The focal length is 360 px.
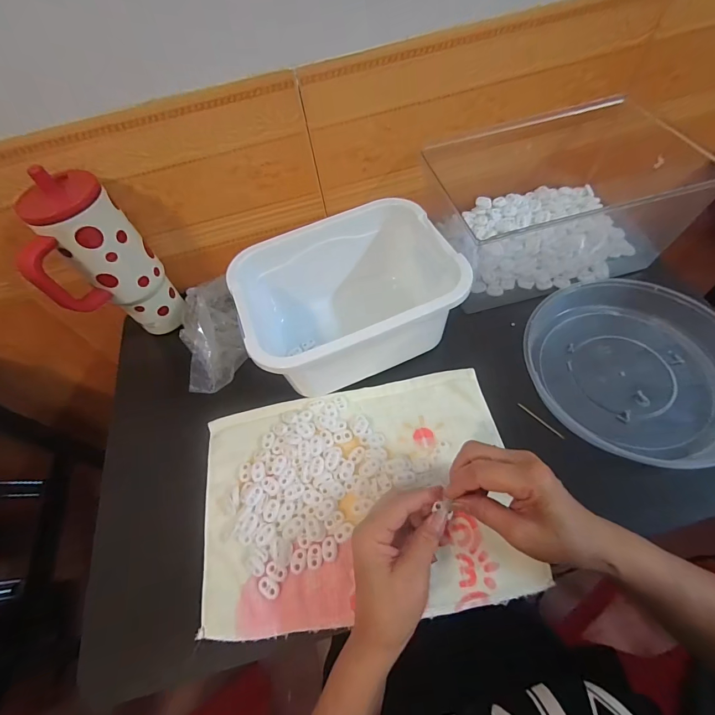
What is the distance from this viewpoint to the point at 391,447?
16.13 inches

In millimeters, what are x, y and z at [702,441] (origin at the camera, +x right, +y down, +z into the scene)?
(355, 87, 370)

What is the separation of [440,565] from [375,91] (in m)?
0.544

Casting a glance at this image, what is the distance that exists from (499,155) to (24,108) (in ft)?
2.426

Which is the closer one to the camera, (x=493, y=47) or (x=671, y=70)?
(x=493, y=47)

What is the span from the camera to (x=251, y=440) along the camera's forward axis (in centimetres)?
43.5

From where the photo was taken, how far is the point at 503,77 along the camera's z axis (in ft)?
1.510

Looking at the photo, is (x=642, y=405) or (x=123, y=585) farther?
(x=123, y=585)

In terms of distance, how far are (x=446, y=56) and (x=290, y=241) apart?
0.289 metres

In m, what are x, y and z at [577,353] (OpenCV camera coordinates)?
(0.276, -0.005, 0.451)

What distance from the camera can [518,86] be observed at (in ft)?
1.561

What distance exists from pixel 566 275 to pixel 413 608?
1.522 ft

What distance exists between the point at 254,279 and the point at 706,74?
2.586ft

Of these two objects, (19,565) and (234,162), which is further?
(19,565)

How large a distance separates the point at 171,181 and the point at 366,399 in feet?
1.232

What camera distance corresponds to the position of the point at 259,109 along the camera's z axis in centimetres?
42.4

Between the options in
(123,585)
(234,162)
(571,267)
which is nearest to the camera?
(234,162)

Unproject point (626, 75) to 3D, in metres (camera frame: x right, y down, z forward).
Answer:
(0.369, -0.386, 0.492)

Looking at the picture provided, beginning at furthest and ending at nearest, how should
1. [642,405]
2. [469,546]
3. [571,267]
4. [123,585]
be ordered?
1. [123,585]
2. [571,267]
3. [642,405]
4. [469,546]

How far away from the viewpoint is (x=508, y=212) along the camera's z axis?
552 millimetres

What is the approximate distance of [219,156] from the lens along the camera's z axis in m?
0.456

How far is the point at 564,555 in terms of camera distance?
268 mm

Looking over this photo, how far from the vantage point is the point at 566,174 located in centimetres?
59.5
